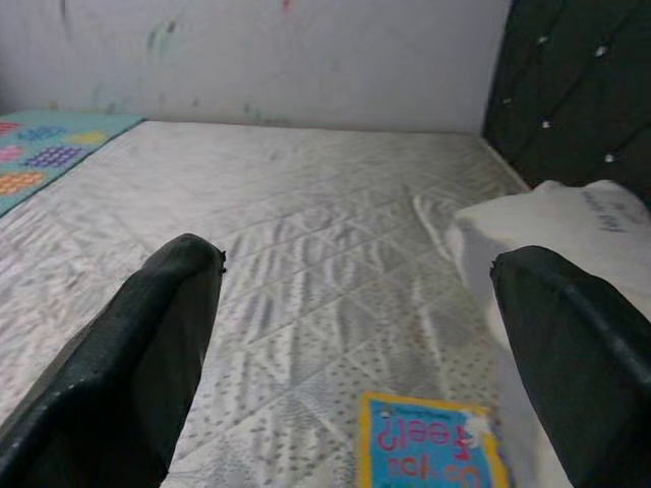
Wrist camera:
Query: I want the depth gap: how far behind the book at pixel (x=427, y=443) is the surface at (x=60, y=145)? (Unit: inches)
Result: about 30.5 inches
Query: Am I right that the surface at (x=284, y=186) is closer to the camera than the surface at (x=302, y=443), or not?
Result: no
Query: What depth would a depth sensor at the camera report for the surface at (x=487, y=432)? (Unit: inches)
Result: about 20.0 inches
